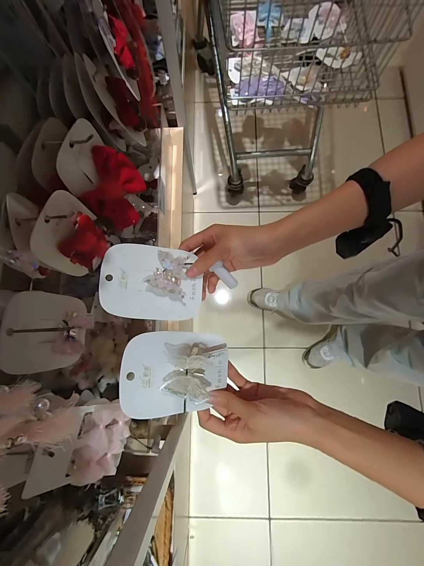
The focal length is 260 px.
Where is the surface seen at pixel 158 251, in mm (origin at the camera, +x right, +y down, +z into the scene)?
(-64, -38, 309)

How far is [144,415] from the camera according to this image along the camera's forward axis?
25.4 cm

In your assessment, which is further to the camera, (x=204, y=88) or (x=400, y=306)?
(x=204, y=88)

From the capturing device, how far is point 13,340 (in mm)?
255

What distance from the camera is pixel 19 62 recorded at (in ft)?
0.948

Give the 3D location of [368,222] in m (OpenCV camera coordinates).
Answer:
(0.187, -0.072, 0.310)

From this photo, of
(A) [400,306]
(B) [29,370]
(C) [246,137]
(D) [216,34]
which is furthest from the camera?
(C) [246,137]

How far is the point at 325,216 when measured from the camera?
29.1 centimetres

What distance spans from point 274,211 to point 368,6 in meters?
0.757

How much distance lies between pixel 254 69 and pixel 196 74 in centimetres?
95.9

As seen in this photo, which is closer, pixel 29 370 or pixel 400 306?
pixel 29 370

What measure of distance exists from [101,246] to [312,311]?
2.666 ft

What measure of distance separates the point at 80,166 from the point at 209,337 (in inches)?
10.38

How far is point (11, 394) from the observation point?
19.5 cm

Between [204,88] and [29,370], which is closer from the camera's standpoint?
[29,370]

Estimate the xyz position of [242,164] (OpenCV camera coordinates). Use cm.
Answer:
(15.1, -58.9, 128.7)

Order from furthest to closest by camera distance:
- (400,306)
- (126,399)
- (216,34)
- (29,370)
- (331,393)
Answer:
(331,393) → (216,34) → (400,306) → (29,370) → (126,399)

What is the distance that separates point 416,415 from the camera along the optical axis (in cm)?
28.3

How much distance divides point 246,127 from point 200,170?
1.329ft

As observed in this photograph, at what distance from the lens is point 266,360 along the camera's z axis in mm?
1081

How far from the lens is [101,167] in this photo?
347 mm

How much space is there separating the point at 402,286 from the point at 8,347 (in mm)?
673

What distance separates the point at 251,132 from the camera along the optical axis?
1.358m
